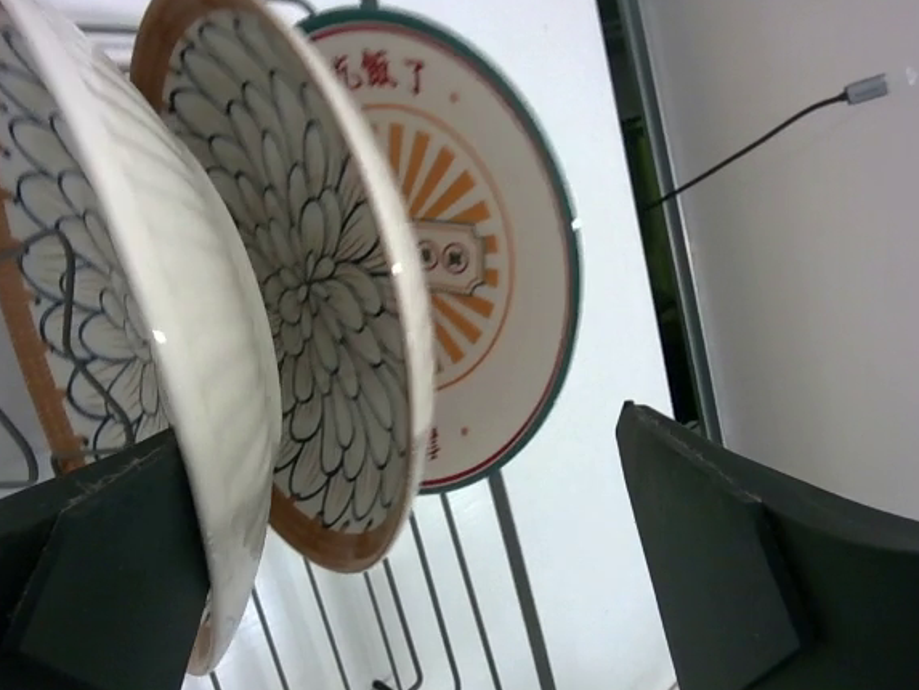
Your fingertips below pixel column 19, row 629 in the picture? no
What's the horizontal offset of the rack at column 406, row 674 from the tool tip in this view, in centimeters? 2.5 to the left
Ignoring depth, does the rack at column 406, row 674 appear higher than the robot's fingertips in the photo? no
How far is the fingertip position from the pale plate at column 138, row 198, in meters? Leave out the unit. 0.077
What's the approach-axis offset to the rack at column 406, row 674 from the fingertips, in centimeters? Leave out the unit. 0.9
